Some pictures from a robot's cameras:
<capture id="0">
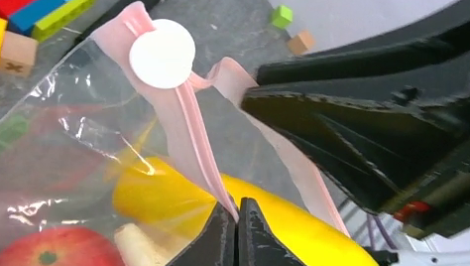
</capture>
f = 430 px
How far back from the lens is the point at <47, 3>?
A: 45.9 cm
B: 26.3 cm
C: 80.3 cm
A
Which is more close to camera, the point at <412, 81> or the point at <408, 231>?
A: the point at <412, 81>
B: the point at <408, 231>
A
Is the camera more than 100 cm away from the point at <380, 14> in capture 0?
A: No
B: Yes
A
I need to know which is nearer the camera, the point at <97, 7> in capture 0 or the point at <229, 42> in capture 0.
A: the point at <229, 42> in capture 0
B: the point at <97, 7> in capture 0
B
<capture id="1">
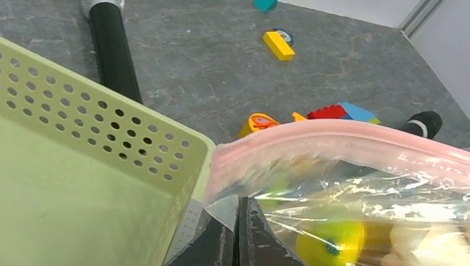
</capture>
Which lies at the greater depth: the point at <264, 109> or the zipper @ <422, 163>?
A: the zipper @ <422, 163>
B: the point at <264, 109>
B
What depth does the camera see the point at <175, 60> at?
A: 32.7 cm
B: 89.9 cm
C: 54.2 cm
C
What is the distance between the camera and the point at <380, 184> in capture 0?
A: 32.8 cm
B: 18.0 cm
B
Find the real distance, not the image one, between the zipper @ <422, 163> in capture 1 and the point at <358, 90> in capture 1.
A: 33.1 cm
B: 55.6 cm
B
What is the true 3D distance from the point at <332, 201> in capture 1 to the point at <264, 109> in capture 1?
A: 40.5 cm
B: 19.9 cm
A
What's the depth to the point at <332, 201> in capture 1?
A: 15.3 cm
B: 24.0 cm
A
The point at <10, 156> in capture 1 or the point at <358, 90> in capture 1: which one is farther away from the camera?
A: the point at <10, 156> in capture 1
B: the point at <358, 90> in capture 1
B
